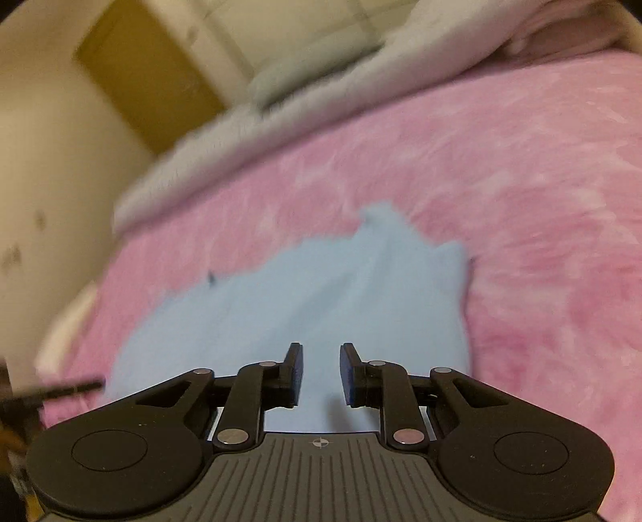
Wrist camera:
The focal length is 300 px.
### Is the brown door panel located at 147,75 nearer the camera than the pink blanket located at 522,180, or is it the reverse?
the pink blanket

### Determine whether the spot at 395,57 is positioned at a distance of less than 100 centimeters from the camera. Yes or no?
yes

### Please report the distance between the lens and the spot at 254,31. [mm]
1461 millimeters

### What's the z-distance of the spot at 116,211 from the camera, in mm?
1006 millimeters

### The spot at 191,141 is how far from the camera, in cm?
109.2 centimeters

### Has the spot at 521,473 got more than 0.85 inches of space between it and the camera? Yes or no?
yes

